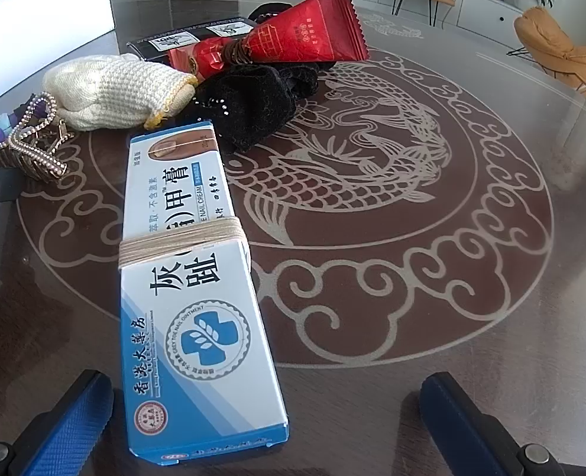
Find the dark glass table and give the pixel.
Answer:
(436, 248)

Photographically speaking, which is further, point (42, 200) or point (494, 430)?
point (42, 200)

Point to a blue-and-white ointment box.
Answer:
(193, 290)

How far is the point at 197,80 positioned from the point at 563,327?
0.753 ft

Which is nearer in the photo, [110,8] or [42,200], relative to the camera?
[42,200]

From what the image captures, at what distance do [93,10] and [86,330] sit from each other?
0.415 metres

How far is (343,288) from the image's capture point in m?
0.140

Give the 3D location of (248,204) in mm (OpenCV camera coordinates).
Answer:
(-20, -16, 167)

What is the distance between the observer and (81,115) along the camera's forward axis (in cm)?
18.5

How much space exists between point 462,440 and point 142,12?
0.591 metres

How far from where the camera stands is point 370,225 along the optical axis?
163 millimetres

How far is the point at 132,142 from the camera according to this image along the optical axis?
15.9 cm

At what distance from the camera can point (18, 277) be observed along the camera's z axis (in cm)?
13.2

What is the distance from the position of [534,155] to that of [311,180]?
18.2cm

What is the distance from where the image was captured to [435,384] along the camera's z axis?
3.95 inches

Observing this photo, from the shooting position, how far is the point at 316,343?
124 millimetres

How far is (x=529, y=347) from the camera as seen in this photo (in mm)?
126

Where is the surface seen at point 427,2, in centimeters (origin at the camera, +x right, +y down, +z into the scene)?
(98.1, -169.1, 207.9)

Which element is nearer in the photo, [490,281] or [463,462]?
[463,462]
